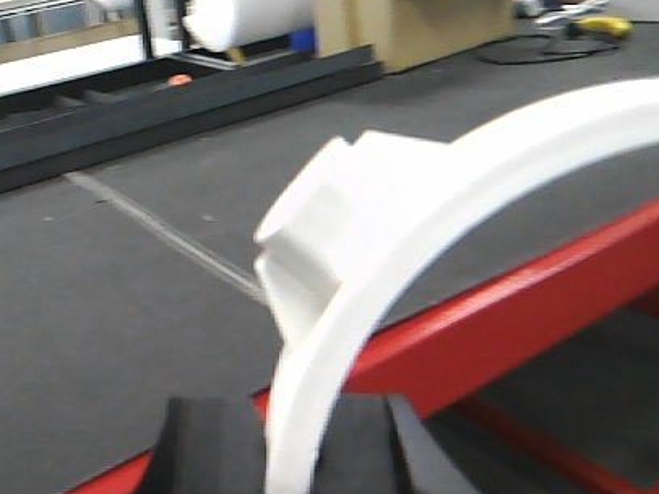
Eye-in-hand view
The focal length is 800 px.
Compute the depth of point x=432, y=231 in camera coordinates. Tell me briefly.
Roughly 94 millimeters from the viewpoint.

What depth would a depth sensor at the camera report for point x=607, y=387? Tell me briefly.
Point x=607, y=387 sits about 2834 millimeters away.

What's the distance from my viewpoint to point x=434, y=234? Tell me briefly.
Its depth is about 94 millimeters.

